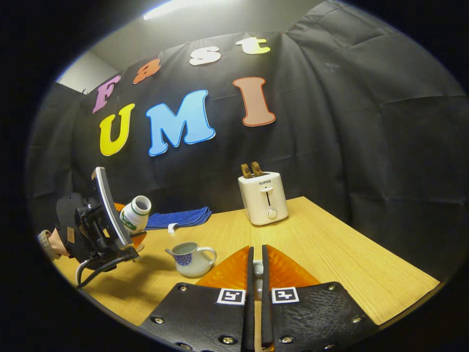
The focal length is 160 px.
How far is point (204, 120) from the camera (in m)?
0.636
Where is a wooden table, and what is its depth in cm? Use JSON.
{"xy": [340, 259], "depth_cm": 20.7}
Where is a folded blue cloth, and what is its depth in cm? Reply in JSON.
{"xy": [179, 217], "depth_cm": 57.5}
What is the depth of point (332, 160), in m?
0.593
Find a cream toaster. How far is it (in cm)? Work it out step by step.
Location: (263, 197)
Edge pixels: (243, 202), (284, 193)
Apparent span = √((284 − 243)² + (202 − 193)²) = 42 px
True span ≈ 12.3 cm
Depth = focal length × true span / apparent span = 160 × 12.3 / 42 = 46.9 cm
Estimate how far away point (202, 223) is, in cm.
55.0
